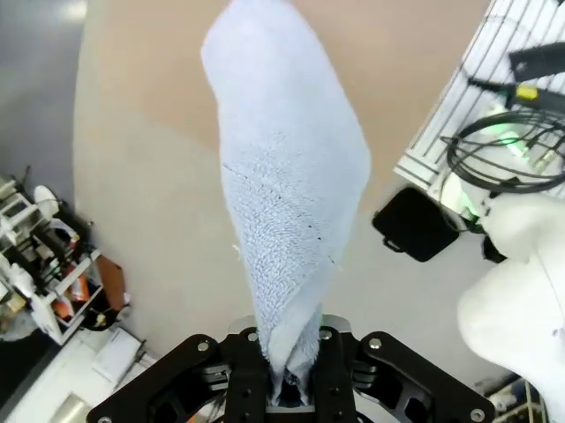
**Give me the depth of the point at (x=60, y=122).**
Roughly 1829 millimeters.

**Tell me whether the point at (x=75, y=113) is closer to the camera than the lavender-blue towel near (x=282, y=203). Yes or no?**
No.

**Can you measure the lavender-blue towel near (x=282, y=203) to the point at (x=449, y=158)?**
About 424 millimeters apart.

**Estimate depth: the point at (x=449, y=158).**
Around 444 millimeters.

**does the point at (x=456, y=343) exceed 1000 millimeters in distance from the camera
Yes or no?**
Yes.

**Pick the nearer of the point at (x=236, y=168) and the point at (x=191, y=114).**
The point at (x=236, y=168) sits closer.

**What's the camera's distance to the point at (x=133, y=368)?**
I'd estimate 3054 millimeters.

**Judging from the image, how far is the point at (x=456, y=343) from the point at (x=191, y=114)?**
Approximately 2130 millimeters.

